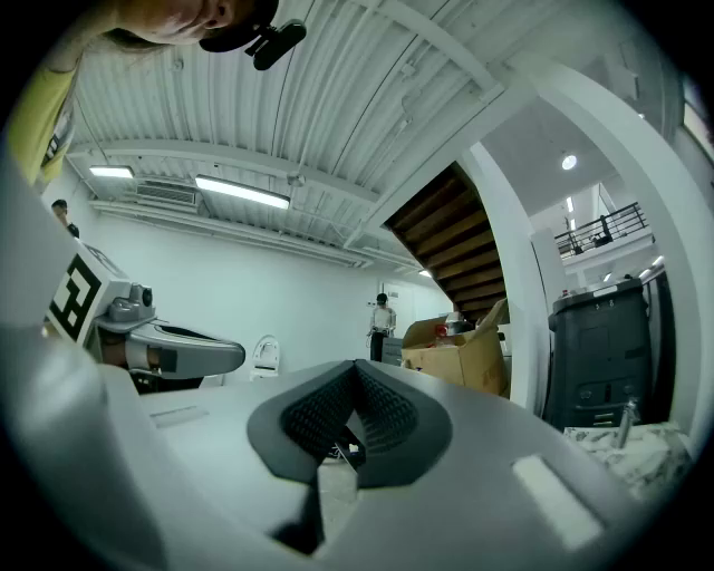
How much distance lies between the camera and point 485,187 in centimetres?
94.0

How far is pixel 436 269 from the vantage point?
252.3 cm

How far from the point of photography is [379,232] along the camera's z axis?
246.5 cm

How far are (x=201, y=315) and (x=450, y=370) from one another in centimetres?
326.8

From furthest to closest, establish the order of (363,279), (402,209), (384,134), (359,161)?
(363,279)
(402,209)
(359,161)
(384,134)

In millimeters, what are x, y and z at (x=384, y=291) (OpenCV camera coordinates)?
(601, 240, 3660)

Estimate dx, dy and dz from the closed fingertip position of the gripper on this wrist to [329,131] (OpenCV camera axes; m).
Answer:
(-0.251, -1.477, 1.180)

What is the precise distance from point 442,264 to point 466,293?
0.661m

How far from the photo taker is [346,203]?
7.397ft

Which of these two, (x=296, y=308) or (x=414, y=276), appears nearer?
(x=296, y=308)

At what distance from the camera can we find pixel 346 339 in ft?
9.974

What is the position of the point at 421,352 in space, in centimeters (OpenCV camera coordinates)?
(40.0, 45.1, 96.8)

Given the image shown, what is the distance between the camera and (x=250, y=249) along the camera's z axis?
8.993ft

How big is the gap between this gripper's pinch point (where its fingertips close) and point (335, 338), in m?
3.049

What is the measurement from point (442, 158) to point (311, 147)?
1.281 meters

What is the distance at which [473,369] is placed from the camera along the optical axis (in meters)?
0.721

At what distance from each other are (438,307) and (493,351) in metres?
3.580

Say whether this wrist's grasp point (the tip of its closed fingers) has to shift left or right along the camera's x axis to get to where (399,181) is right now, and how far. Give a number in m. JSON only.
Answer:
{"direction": "right", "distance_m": 0.452}

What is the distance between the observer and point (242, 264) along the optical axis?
2620mm

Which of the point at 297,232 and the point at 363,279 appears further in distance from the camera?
the point at 363,279

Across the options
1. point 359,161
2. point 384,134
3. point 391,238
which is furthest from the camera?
point 391,238

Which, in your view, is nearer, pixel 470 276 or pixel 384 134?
pixel 384 134

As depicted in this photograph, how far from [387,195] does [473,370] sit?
1790 mm

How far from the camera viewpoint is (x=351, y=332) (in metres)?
3.126

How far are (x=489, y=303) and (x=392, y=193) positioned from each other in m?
2.170

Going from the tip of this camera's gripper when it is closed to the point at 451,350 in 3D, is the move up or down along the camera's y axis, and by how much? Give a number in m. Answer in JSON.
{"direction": "down", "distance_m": 0.312}

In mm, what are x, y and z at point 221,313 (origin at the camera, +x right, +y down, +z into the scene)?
(-2178, 537, 2271)
